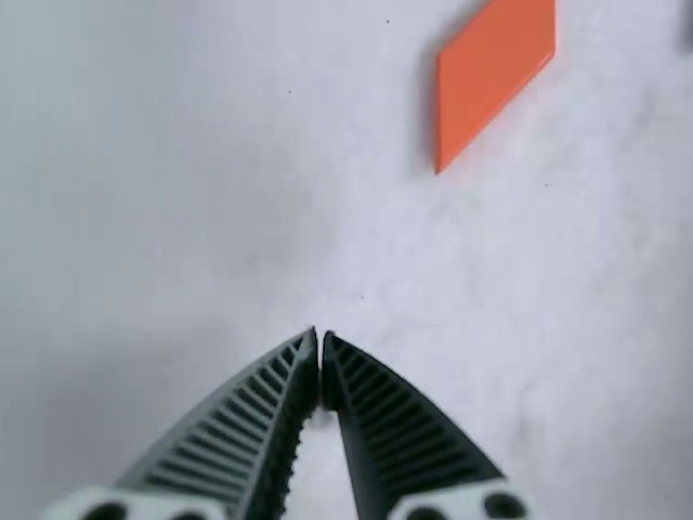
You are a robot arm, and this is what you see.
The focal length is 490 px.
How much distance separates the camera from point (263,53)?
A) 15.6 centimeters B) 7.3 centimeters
A)
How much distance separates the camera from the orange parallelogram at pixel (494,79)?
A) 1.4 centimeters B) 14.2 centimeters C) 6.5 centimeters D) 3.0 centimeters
B)
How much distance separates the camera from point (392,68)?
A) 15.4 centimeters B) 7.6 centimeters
A)
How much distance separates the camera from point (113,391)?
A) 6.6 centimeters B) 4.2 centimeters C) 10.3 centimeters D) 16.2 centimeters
D)
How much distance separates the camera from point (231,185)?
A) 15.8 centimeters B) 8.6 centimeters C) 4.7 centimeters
A)
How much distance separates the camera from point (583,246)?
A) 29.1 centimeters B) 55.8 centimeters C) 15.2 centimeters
C)
